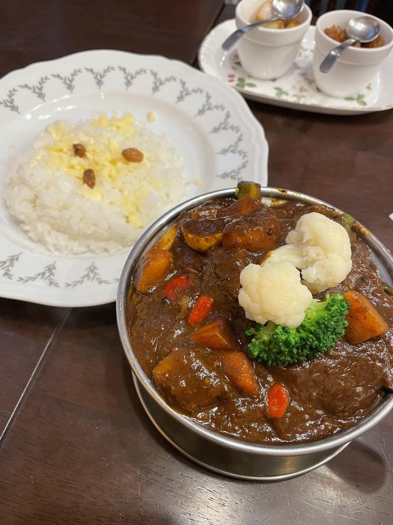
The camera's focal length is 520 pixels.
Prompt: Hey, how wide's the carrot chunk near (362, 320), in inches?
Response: approximately 1.0 in

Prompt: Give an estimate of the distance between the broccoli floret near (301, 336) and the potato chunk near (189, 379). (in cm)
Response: approximately 5.8 cm

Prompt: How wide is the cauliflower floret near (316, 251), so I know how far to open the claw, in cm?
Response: approximately 3.5 cm

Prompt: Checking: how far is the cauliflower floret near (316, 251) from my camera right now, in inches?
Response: approximately 10.2 in

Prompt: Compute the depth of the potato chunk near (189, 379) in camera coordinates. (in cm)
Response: approximately 25.5 cm

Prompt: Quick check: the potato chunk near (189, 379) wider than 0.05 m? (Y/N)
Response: N

